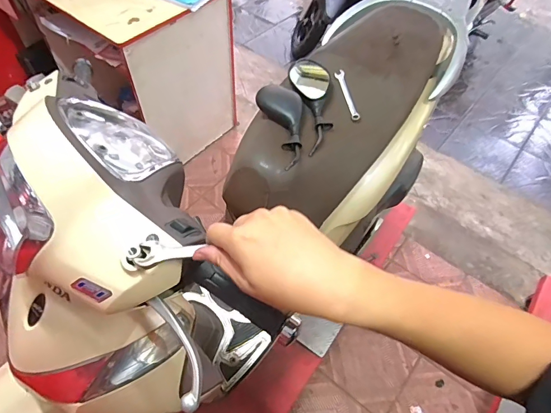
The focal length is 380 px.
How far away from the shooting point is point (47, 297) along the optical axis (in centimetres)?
51.4

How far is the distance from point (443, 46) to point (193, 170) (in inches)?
47.89

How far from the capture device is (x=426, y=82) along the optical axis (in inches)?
39.00

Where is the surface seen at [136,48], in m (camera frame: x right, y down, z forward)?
(-0.480, -0.543, 1.314)

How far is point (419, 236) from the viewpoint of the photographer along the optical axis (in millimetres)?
1689

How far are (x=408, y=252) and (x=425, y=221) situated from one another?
15.6 cm

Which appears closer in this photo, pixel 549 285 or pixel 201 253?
pixel 201 253

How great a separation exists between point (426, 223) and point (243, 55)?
163.3 cm

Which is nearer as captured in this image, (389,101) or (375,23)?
(389,101)

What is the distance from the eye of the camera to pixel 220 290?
1.288ft

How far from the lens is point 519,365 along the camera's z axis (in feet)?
1.081

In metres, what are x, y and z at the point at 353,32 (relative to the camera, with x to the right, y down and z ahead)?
(0.209, -0.470, 1.046)

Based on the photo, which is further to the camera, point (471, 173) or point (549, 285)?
point (471, 173)

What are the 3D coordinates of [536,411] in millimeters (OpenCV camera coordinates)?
(225, 177, 325)

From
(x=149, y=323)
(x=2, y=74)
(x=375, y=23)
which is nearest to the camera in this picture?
(x=149, y=323)

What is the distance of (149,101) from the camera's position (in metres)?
1.477

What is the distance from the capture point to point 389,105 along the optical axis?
945 mm

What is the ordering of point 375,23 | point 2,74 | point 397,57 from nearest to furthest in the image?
point 397,57
point 375,23
point 2,74

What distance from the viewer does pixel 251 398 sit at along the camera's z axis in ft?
4.017

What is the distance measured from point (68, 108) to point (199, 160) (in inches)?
56.48

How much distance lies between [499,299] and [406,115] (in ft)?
3.497

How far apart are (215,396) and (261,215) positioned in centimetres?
82.3

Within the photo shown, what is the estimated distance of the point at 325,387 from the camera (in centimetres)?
134.1
